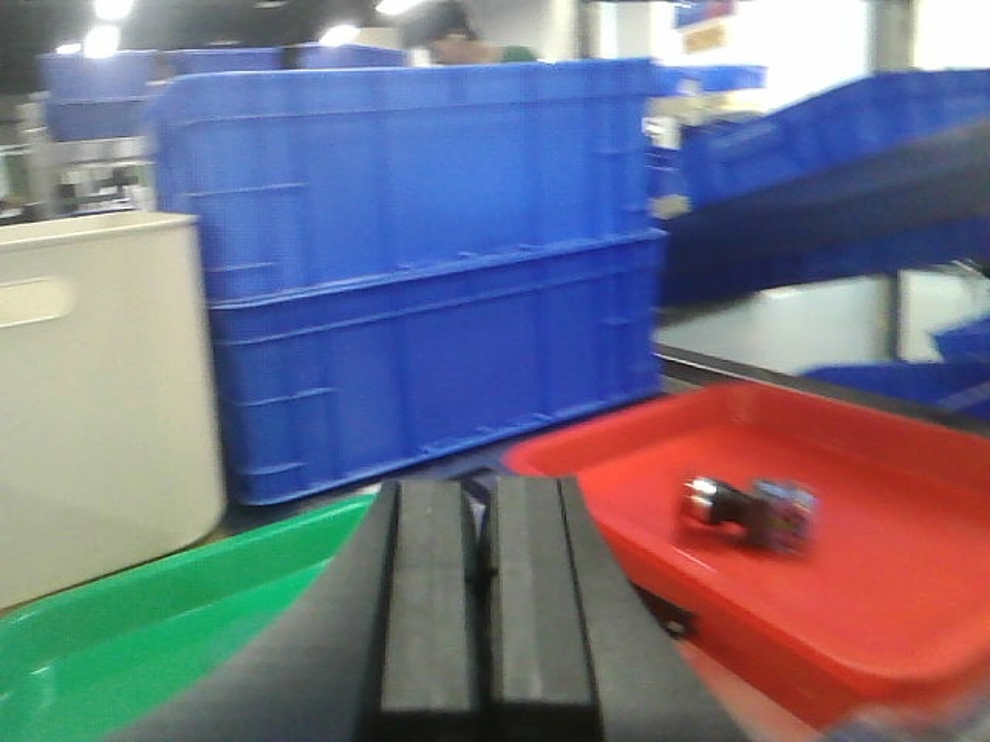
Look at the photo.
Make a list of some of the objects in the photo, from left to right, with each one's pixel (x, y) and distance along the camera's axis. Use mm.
1. green plastic tray: [82, 663]; 427 mm
2. beige plastic bin: [110, 455]; 502 mm
3. blue plastic crate: [291, 180]; 560 mm
4. blue plastic crate: [341, 384]; 602 mm
5. blue plastic crate: [877, 113]; 797 mm
6. red plastic tray: [888, 602]; 406 mm

